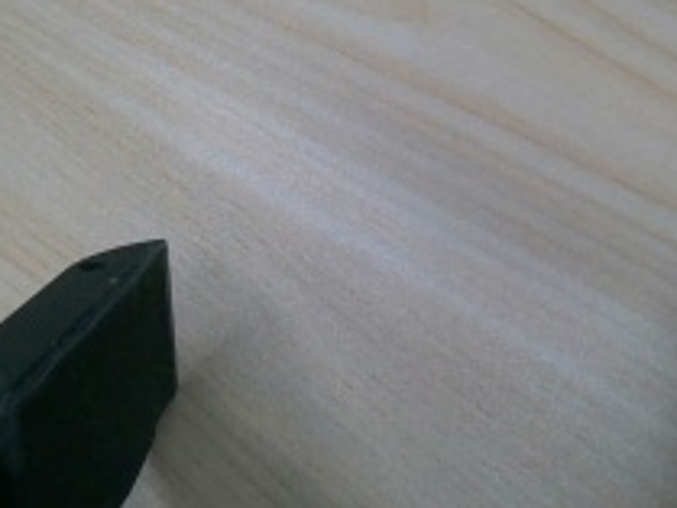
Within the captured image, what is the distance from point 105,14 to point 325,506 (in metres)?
0.10

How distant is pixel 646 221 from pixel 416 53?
0.175ft

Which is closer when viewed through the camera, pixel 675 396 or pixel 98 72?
pixel 675 396

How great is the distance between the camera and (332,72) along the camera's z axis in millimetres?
133

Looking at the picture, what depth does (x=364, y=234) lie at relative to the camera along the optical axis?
11.7cm

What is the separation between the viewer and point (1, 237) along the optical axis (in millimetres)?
123

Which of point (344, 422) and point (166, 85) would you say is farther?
point (166, 85)

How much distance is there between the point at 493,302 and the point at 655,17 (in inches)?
2.77

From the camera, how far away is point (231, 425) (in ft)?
0.35

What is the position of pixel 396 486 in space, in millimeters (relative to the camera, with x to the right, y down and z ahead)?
(8, 33, 100)

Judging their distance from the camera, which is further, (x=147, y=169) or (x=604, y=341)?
(x=147, y=169)

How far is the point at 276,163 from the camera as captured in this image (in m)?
0.12

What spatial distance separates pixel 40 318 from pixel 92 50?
85 millimetres

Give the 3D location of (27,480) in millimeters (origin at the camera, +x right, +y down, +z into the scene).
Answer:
(-26, 19, 61)

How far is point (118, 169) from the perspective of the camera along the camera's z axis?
0.417ft

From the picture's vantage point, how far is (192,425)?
106mm

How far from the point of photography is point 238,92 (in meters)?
0.13

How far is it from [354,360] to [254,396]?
1.6cm

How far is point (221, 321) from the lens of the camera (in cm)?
11.3

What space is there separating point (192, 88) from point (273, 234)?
3.6 cm

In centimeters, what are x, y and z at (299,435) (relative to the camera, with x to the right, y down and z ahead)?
(-0.5, 2.6, 10.4)
